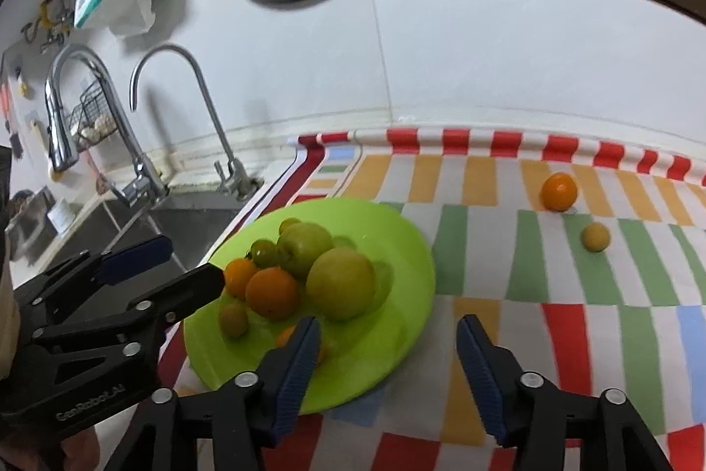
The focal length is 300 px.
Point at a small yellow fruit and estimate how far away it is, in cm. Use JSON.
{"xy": [596, 236], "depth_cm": 22.6}
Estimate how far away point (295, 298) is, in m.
0.21
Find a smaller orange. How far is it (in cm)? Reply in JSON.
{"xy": [560, 192], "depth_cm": 26.2}
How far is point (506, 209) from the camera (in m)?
0.29
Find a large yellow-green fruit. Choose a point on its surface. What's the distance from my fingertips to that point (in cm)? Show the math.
Where the fingertips would meet: pixel (390, 322), depth ≈ 12.9 cm
Large yellow-green fruit: pixel (341, 281), depth ≈ 19.7 cm
Forward = object depth - fingertip depth = 19.7 - 12.9 = 6.8 cm
Right of the fingertips ≈ -3.2 cm
Down from the fingertips ≈ -0.9 cm
Distance = sqrt(forward^2 + right^2 + down^2) = sqrt(6.8^2 + (-3.2)^2 + (-0.9)^2) = 7.6 cm
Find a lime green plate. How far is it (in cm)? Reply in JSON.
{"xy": [369, 345], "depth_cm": 19.2}
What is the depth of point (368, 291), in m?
0.20
